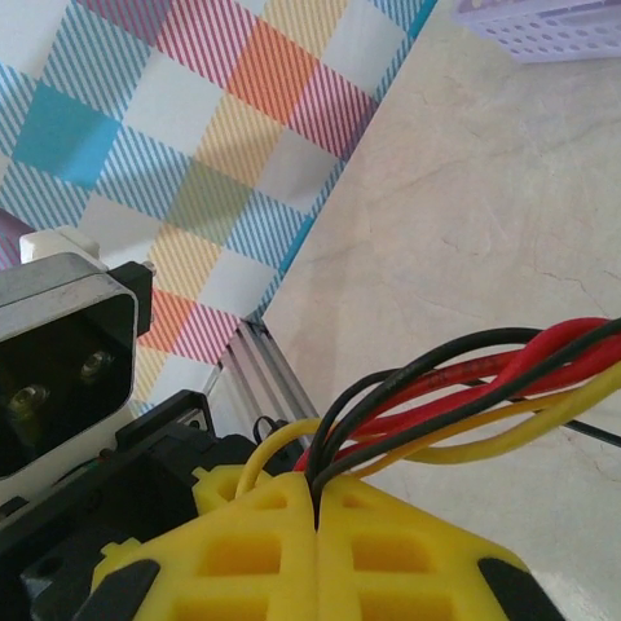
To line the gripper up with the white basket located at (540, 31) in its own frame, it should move 16.2 centimeters right and 9.4 centimeters up.
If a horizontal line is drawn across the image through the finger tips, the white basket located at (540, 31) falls above it.
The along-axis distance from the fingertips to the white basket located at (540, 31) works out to 34.5 centimeters.
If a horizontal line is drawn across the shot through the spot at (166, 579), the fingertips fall above it.
